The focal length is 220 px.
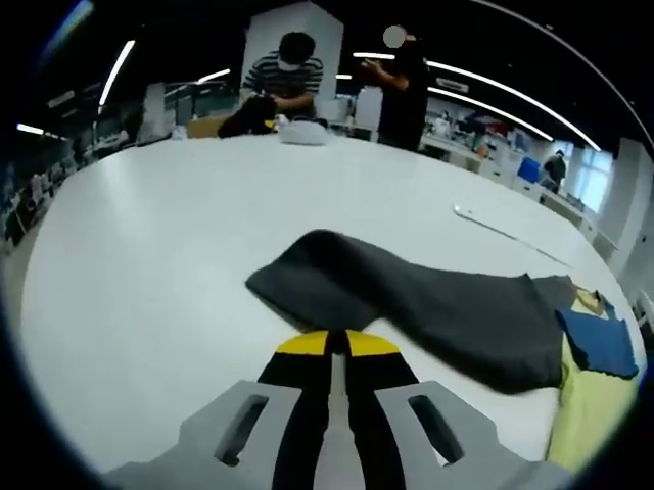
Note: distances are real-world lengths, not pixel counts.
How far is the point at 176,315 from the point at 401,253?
0.670 ft

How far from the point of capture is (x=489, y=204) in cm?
41.5

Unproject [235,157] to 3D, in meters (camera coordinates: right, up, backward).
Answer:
(-0.249, 0.205, -0.469)

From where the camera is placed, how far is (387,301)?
0.467ft

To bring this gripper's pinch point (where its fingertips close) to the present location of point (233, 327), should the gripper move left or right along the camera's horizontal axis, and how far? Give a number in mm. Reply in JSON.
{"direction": "left", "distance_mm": 62}

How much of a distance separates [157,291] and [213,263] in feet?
0.185

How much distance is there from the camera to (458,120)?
13.021 feet

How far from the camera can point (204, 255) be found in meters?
0.169

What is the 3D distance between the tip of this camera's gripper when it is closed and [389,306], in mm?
44

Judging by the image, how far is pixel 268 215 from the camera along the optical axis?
24.1cm

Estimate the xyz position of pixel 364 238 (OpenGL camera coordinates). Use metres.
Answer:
(0.030, 0.002, -0.225)

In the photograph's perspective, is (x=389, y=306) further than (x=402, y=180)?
No

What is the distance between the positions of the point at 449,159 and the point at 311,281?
4.588 metres

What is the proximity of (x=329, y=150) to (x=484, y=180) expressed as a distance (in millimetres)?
614

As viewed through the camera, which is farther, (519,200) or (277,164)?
(519,200)

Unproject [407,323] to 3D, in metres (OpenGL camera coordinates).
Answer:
(0.049, -0.057, -0.136)

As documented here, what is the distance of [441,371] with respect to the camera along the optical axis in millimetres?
106

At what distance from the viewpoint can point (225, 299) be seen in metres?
0.135

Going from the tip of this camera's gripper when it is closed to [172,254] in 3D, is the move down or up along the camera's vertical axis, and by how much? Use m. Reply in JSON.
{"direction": "up", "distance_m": 0.037}

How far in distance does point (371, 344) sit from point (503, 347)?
11.2 centimetres

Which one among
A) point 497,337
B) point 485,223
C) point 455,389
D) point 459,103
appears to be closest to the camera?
point 455,389

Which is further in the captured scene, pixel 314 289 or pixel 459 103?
pixel 459 103

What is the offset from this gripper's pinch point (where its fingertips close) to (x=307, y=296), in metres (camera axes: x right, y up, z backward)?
(-0.017, 0.012, -0.019)

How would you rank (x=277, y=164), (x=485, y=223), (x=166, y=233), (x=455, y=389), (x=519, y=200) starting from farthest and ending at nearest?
1. (x=519, y=200)
2. (x=277, y=164)
3. (x=485, y=223)
4. (x=166, y=233)
5. (x=455, y=389)

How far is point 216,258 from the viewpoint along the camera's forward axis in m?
0.169

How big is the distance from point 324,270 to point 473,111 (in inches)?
221.84

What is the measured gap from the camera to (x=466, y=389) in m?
0.094
